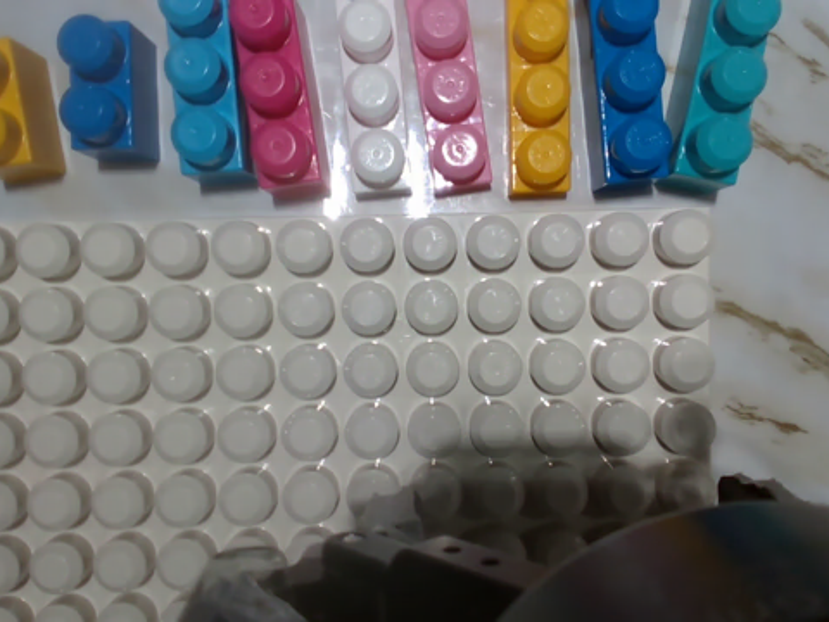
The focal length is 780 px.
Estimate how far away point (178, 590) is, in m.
0.401
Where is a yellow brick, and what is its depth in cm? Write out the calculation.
Pixel: (532, 80)
Edge pixels: (510, 98), (568, 97)
Apparent span = sqrt((568 - 510)**2 + (98 - 97)**2) = 58 px
True span ~ 2.9 cm
Distance from the camera = focal length * true span / apparent span = 780 * 2.9 / 58 = 39.0 cm
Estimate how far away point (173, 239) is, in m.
0.386
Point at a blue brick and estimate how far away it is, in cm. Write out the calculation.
Pixel: (111, 97)
Edge pixels: (67, 90), (155, 87)
Apparent span = sqrt((155 - 67)**2 + (90 - 87)**2) = 88 px
True span ~ 4.5 cm
Distance from the camera = focal length * true span / apparent span = 780 * 4.5 / 88 = 39.9 cm
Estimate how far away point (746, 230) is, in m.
0.424
